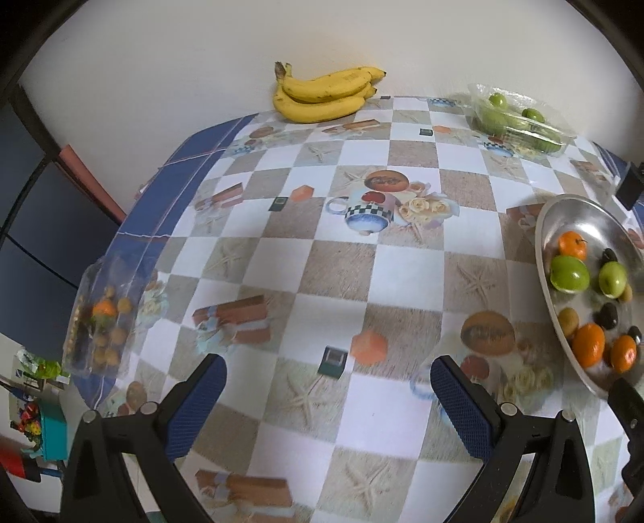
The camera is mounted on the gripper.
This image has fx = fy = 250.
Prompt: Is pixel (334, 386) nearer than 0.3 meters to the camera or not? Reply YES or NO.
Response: YES

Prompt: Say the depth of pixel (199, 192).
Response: 0.365 meters

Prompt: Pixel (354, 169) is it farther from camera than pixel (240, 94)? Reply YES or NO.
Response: NO

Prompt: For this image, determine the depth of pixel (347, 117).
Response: 0.369 meters

